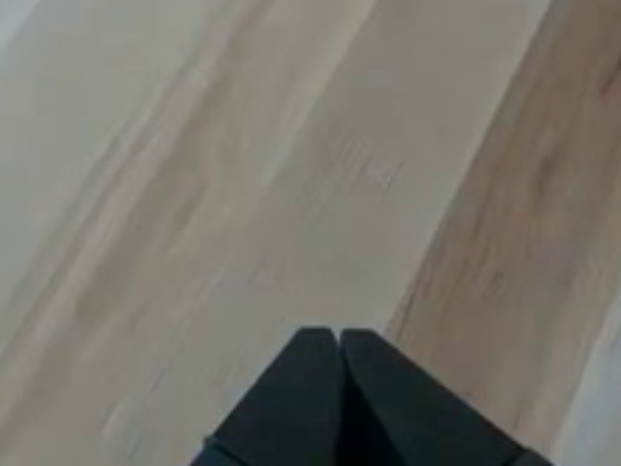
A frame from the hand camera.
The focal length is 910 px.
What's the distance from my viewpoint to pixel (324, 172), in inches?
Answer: Roughly 9.3 in
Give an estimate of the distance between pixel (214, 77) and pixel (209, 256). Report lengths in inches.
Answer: Roughly 2.1 in
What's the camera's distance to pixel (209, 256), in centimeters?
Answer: Roughly 22.6 cm
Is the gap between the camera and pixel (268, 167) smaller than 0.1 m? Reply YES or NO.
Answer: NO
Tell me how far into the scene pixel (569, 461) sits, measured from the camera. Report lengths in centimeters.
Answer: Roughly 20.1 cm
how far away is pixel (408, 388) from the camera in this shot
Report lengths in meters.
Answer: Roughly 0.090 m
